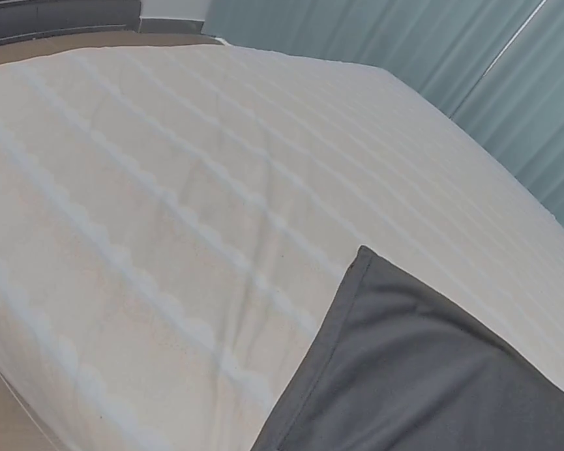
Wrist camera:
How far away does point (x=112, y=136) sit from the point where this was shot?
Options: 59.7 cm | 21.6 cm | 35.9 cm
35.9 cm
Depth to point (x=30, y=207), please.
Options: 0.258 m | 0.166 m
0.258 m
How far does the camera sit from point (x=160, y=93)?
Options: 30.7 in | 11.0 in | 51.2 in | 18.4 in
18.4 in
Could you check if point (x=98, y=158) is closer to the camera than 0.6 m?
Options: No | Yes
Yes
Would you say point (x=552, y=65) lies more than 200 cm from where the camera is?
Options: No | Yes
No
